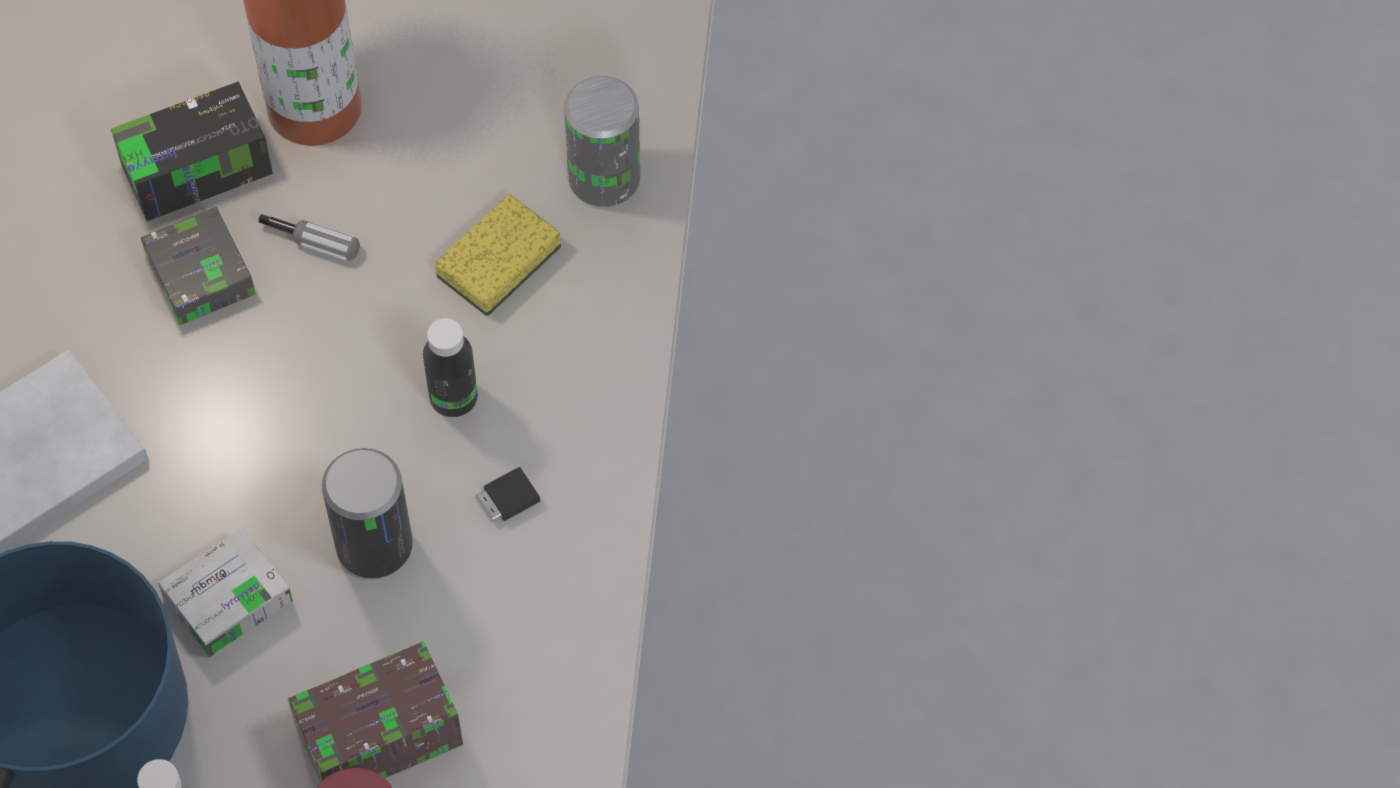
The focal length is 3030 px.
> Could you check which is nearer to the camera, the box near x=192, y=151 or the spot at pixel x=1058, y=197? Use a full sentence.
Of the box near x=192, y=151 and the spot at pixel x=1058, y=197, the one in front from the camera's view is the box near x=192, y=151.
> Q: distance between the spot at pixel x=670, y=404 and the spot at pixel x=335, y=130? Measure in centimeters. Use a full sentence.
The Euclidean distance from the spot at pixel x=670, y=404 to the spot at pixel x=335, y=130 measures 98 centimetres.
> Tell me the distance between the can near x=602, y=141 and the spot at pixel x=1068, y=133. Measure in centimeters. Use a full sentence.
A straight line from the can near x=602, y=141 to the spot at pixel x=1068, y=133 would be 133 centimetres long.
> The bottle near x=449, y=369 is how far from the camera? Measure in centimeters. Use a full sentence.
Relative to the camera, the bottle near x=449, y=369 sits at a depth of 258 centimetres.
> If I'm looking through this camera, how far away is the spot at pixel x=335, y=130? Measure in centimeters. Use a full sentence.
Looking through the camera, the spot at pixel x=335, y=130 is about 278 centimetres away.
